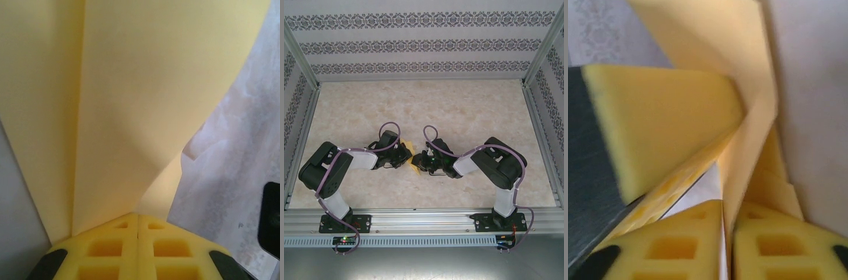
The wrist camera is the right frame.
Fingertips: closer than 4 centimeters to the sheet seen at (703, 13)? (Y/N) N
